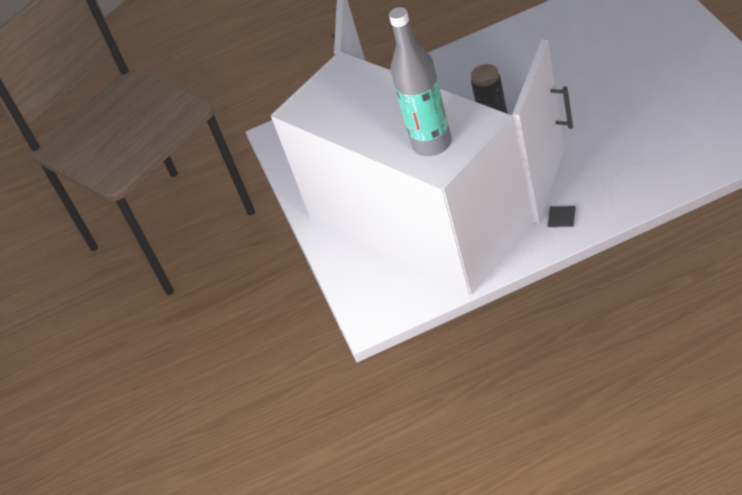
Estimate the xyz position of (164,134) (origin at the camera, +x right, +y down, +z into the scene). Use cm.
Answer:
(-60.8, -33.1, 364.2)

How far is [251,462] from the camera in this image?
336.1 centimetres

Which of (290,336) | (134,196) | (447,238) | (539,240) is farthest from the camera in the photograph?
(134,196)

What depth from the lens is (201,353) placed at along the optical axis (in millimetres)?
3660

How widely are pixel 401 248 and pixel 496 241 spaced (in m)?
0.19

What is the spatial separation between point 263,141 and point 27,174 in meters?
1.82

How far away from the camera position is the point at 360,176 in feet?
7.79

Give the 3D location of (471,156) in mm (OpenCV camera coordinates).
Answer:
(181, -165, 2244)

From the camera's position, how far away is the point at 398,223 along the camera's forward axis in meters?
2.40

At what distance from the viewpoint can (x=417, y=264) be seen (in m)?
2.48

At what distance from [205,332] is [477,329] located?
2.710 feet

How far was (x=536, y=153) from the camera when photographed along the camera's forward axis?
242.2 centimetres

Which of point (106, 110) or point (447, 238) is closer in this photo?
point (447, 238)

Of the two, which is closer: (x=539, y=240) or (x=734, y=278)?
(x=539, y=240)

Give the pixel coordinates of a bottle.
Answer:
[418,90]

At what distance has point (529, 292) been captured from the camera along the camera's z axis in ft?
11.59

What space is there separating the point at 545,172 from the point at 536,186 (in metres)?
0.07

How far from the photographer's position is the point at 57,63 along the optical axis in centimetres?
368.6
